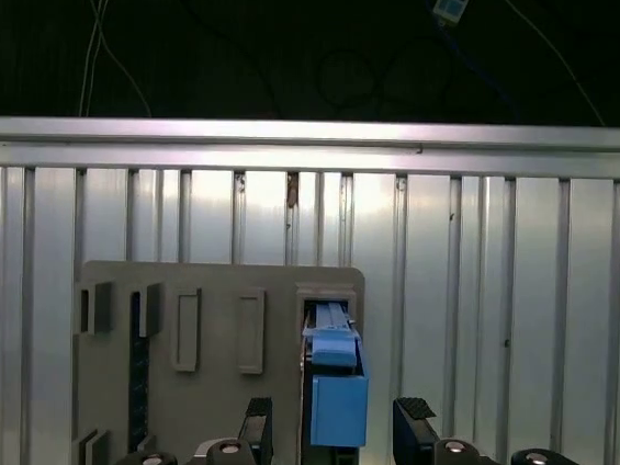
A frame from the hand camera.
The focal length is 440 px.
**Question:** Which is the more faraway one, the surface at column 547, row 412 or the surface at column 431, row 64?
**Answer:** the surface at column 431, row 64

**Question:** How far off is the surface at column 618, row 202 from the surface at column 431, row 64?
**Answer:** 93.6 centimetres

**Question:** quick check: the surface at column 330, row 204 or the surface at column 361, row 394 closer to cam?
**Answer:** the surface at column 361, row 394

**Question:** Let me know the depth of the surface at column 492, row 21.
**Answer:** 115.3 centimetres

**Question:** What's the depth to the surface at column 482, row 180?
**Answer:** 32.4 centimetres

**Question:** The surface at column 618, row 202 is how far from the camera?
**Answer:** 32.3 centimetres

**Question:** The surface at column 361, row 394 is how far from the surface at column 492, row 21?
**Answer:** 125.4 centimetres

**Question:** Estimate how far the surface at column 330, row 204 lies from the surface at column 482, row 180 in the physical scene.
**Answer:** 11.4 centimetres

